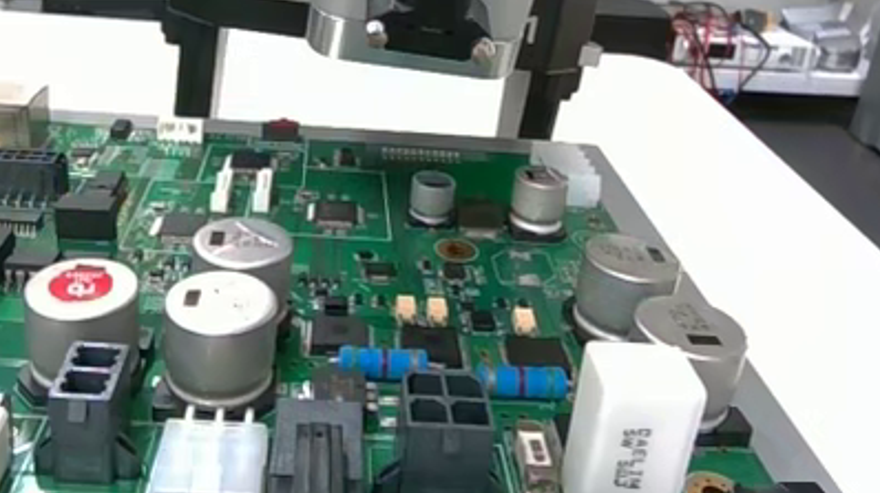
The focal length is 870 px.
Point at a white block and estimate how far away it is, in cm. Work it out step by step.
Location: (631, 434)
Endpoints: (571, 428), (691, 450)
Size in pixels = √((691 - 571)² + (450 - 428)²) = 122 px
Physical size ≈ 1.6 cm
Depth = focal length × physical size / size in pixels = 870 × 1.6 / 122 = 11.4 cm
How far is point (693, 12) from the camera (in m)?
2.771
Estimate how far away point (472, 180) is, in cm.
23.4
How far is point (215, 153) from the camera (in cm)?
24.2
